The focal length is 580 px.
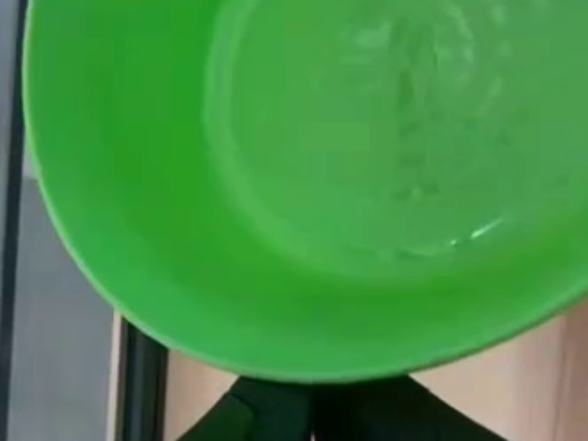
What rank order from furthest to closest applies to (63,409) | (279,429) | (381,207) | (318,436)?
(63,409) → (381,207) → (318,436) → (279,429)

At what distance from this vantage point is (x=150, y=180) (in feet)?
0.416

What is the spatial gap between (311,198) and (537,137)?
0.047m

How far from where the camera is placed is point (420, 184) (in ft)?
0.399

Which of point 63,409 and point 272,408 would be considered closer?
point 272,408

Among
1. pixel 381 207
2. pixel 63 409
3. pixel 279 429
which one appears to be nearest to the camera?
pixel 279 429

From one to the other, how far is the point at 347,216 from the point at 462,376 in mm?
144

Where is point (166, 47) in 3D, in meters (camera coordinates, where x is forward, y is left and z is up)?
(0.135, 0.030, 0.040)

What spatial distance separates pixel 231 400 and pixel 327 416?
0.065 ft

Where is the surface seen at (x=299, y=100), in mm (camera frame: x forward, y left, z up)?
(134, -1, 27)

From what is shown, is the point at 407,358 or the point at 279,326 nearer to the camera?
the point at 407,358

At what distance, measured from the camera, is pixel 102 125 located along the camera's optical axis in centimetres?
12.4

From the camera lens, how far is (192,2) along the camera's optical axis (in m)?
0.136

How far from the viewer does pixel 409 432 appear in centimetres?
6.4

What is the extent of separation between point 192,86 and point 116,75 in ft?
0.062

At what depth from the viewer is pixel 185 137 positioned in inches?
5.35

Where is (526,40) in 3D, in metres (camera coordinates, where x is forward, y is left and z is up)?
(0.115, -0.045, 0.035)

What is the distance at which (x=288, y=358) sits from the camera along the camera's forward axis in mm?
85

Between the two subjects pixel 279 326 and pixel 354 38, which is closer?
pixel 279 326

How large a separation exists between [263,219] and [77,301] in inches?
59.02

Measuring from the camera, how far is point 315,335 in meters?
0.097

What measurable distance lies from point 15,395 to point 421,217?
1770 millimetres

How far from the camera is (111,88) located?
0.127 m
